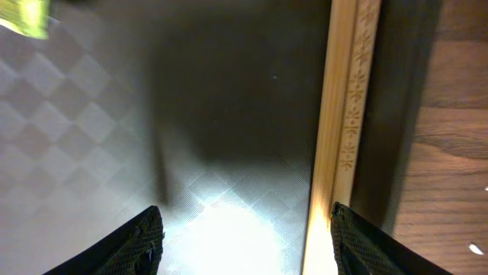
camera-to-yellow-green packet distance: 8.3 centimeters.
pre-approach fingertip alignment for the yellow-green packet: 7.3 centimeters left and 7.4 centimeters up.
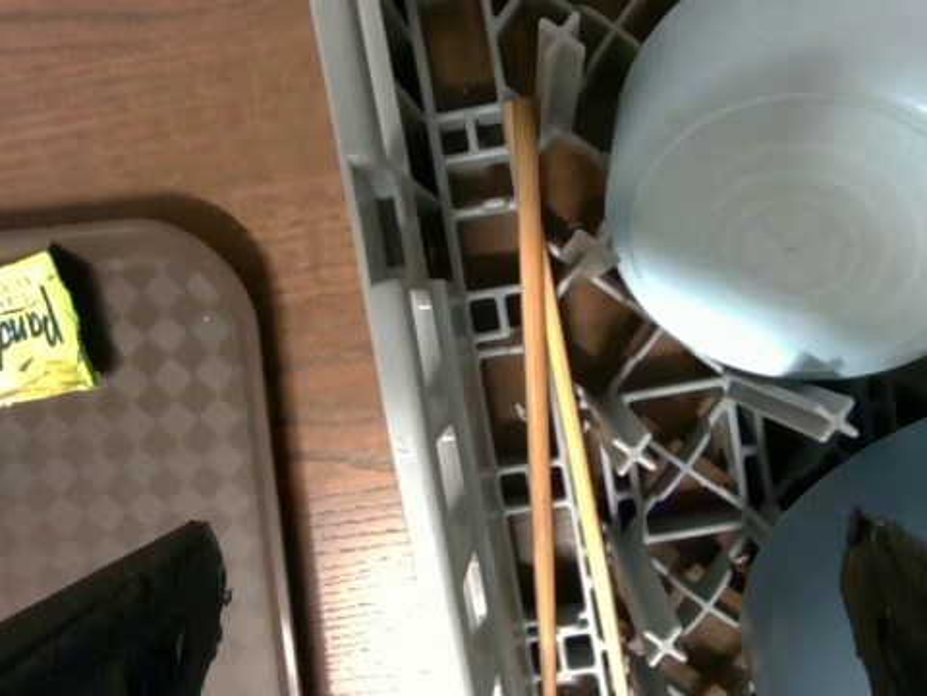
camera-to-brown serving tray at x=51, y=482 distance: 25.8 centimeters.
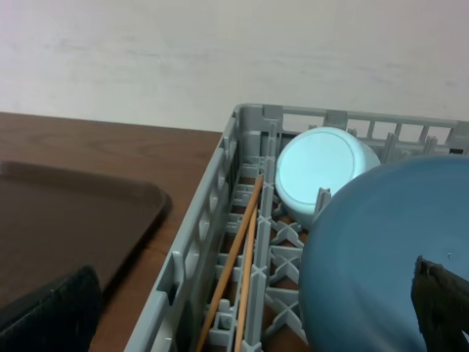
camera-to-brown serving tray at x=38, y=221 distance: 36.8 centimeters.
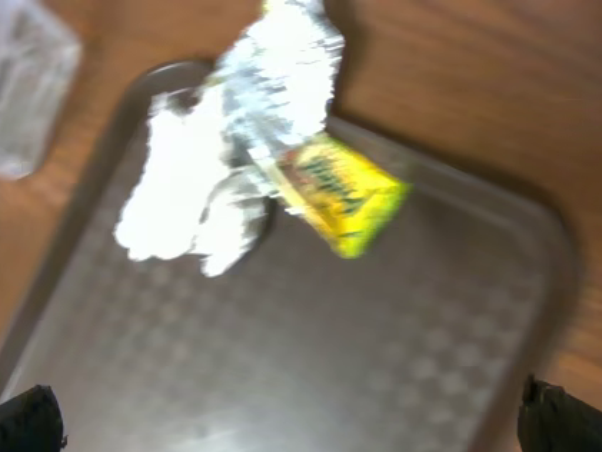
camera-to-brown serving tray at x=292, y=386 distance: 27.6 centimeters.
